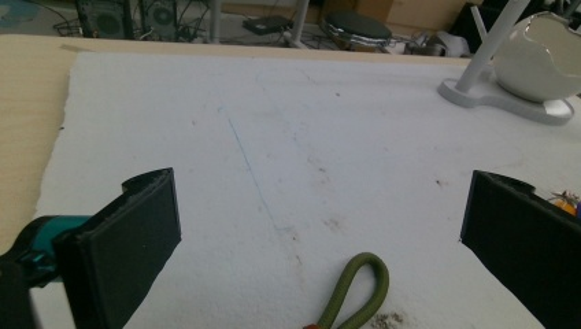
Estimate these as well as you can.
camera to pixel (410, 235) longer than camera to pixel (62, 191)? Answer yes or no. yes
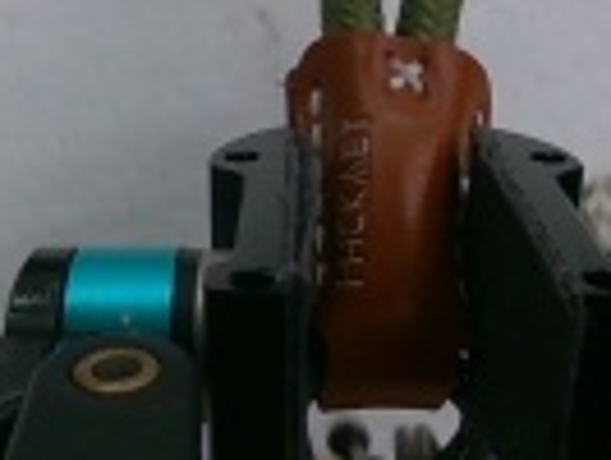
camera to pixel (351, 324) longer than camera to pixel (544, 112)? Answer yes or no. no
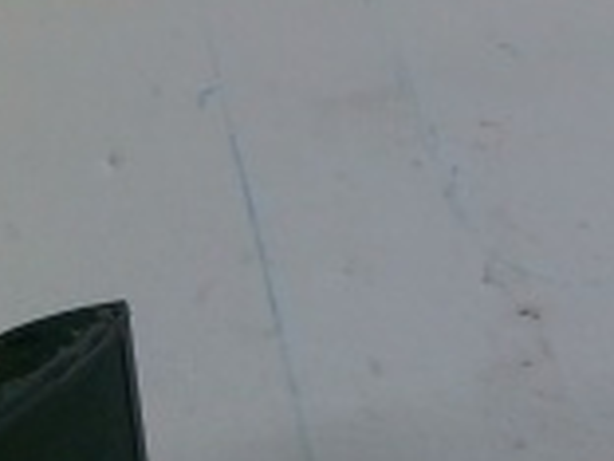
camera to pixel (529, 384) longer than camera to pixel (120, 76)? Answer yes or no. no
